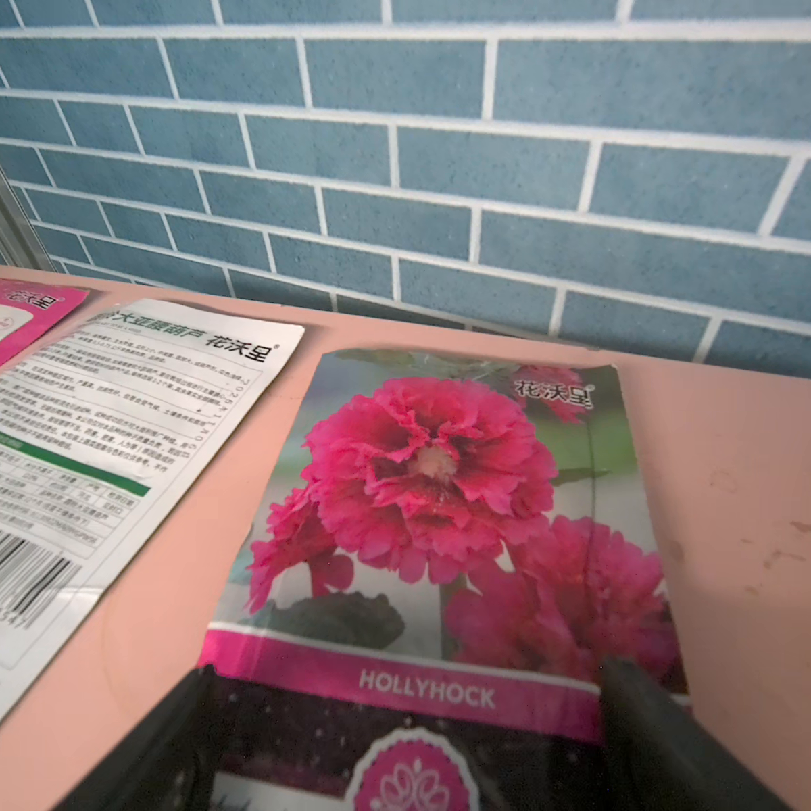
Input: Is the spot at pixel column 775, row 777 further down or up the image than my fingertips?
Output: down
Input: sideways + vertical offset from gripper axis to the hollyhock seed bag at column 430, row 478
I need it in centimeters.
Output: 0.9 to the right; 1.4 up
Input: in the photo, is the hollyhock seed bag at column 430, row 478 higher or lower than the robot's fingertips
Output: higher
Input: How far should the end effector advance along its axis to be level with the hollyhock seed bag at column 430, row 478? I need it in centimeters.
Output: 5.0
